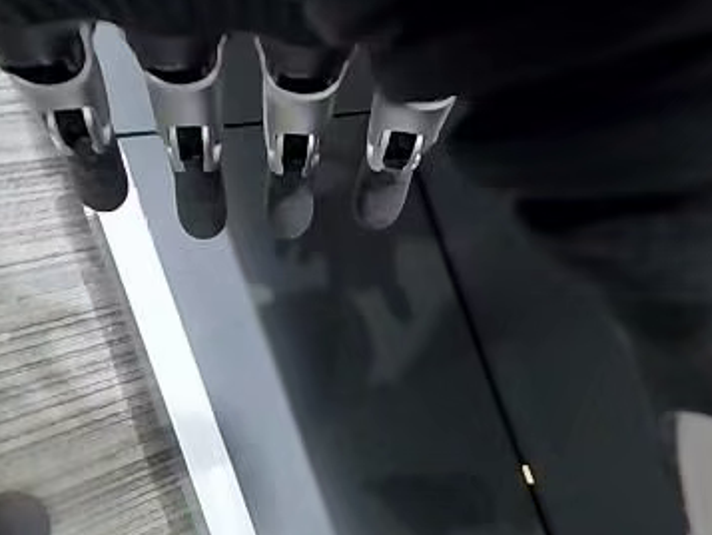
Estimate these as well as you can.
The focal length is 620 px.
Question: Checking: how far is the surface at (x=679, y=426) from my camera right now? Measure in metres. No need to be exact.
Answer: About 0.08 metres.

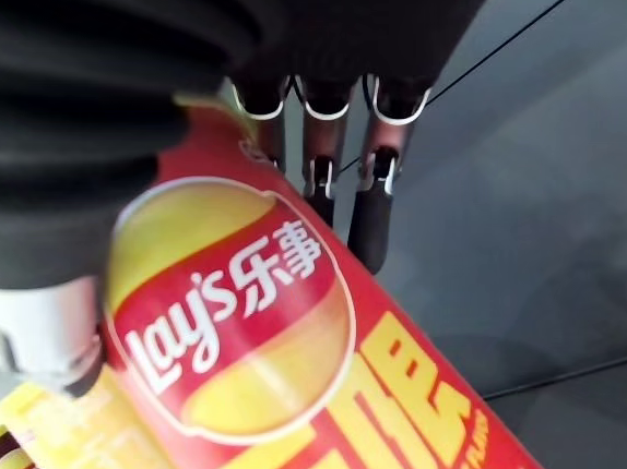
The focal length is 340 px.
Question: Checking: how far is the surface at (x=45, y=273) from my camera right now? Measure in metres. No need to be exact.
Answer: About 0.06 metres.

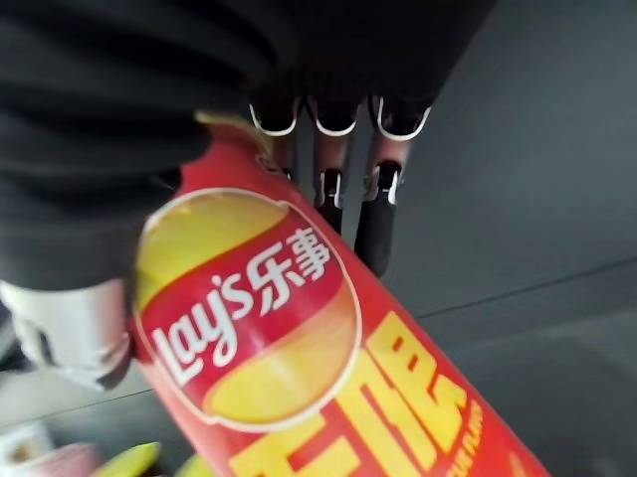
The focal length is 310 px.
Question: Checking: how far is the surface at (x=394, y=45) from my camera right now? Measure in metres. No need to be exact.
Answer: About 0.06 metres.

